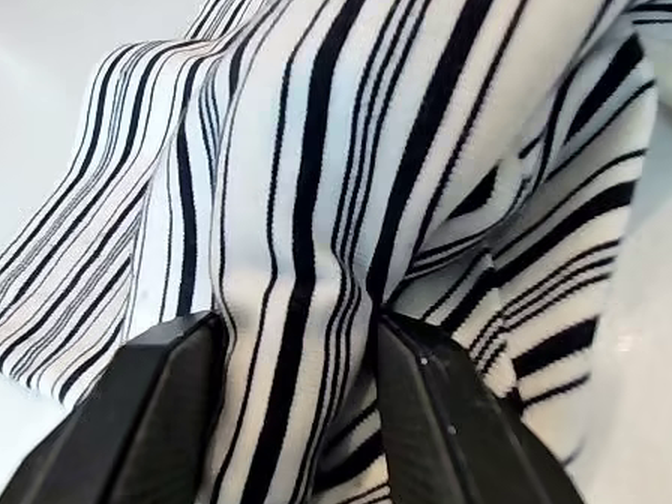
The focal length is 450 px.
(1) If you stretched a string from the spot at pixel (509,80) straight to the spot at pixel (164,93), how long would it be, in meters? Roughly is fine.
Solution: 0.14 m
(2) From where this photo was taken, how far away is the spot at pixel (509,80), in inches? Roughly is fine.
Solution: 4 in
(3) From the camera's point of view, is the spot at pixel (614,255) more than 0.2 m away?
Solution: no
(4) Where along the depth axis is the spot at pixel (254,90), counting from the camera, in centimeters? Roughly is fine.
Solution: 9 cm
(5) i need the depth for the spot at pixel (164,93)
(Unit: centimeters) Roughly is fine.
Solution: 18 cm
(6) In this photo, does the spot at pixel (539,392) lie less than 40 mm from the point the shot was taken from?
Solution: no
